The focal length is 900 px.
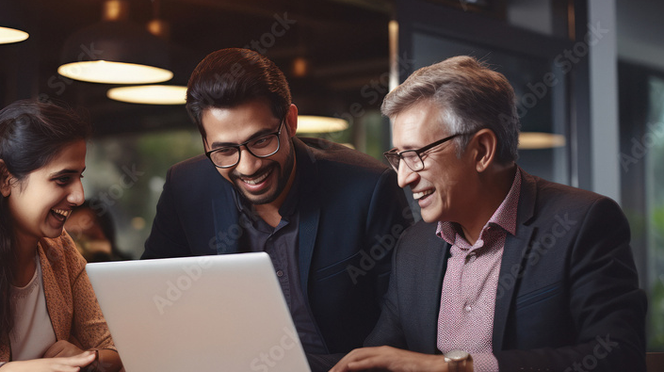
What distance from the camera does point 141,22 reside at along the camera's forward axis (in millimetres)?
5157

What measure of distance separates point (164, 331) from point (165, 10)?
405 centimetres

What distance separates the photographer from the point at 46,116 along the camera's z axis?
2.35 metres

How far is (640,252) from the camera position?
5385mm

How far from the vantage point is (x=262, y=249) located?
2625mm

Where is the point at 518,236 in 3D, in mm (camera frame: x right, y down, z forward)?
(426, 117, 2074)

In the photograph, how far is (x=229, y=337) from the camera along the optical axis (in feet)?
5.46

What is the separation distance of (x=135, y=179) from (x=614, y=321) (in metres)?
5.17

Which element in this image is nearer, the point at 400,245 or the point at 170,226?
the point at 400,245

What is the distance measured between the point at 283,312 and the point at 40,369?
0.63 metres

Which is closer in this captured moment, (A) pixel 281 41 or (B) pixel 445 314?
(B) pixel 445 314

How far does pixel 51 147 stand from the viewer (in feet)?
7.63

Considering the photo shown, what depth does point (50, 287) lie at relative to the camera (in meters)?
2.35

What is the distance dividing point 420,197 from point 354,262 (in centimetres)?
50

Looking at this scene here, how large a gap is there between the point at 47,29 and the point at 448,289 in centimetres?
295

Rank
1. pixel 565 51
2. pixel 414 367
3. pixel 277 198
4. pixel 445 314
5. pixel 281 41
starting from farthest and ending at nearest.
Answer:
1. pixel 281 41
2. pixel 565 51
3. pixel 277 198
4. pixel 445 314
5. pixel 414 367

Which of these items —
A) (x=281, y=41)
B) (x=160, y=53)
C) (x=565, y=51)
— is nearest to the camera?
(x=160, y=53)

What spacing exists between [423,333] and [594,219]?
1.56ft

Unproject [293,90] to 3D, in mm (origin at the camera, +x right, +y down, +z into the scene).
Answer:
(-344, -844, 8002)

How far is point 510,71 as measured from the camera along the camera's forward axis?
501 centimetres

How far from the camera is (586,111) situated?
5.44 m

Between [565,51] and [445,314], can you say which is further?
[565,51]

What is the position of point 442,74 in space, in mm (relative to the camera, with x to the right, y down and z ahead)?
(266, -268, 2193)
